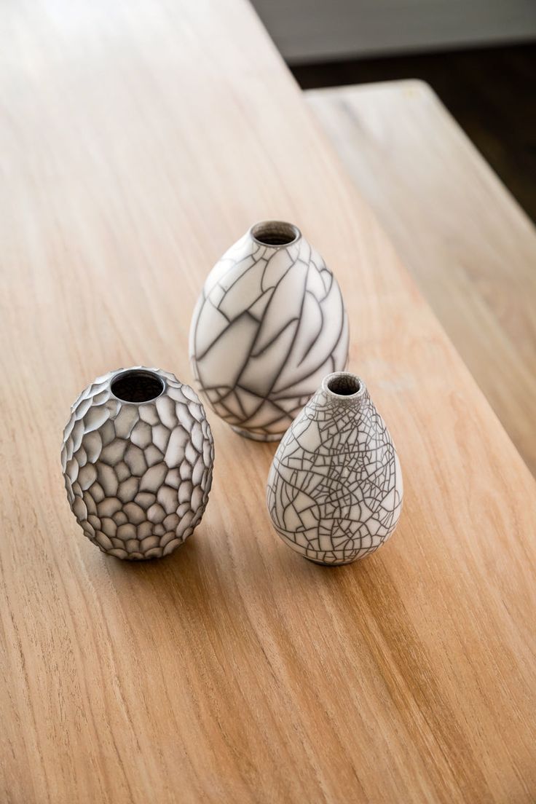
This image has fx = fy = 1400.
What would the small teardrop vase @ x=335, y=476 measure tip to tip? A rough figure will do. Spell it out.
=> one hundred fourteen millimetres
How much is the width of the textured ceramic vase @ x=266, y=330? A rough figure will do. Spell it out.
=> one hundred millimetres
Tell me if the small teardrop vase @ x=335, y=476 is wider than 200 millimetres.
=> no
